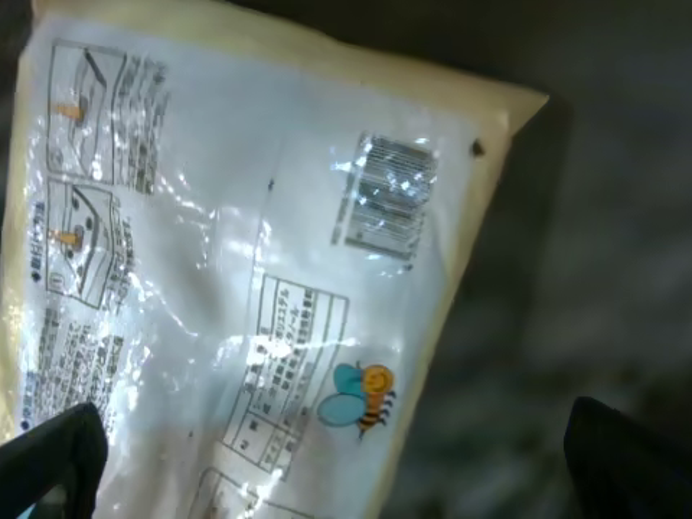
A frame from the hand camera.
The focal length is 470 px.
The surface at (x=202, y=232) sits 10 centimetres from the camera.
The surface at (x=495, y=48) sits 13 centimetres from the camera.
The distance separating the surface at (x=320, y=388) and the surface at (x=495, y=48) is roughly 10 centimetres.
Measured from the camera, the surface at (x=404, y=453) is 14 centimetres away.
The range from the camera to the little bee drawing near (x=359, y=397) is 10 centimetres.
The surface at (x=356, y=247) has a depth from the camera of 10 centimetres.
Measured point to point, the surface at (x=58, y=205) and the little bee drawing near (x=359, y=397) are 8 centimetres apart.
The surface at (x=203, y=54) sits 10 centimetres from the camera.
